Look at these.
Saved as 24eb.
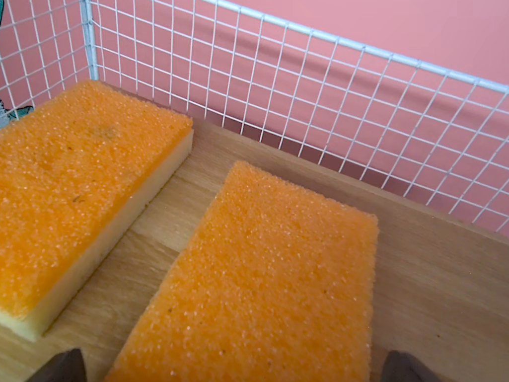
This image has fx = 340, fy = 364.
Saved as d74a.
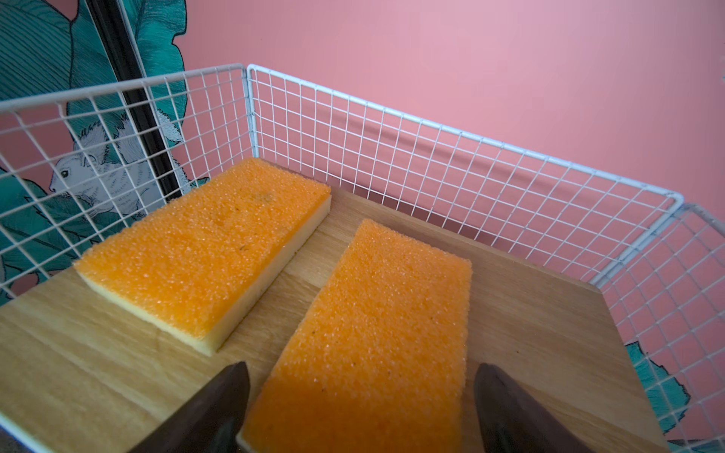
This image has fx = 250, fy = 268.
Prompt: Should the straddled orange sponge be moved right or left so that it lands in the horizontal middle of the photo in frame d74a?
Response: Right.

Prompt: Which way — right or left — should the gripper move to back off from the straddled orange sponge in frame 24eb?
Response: Right.

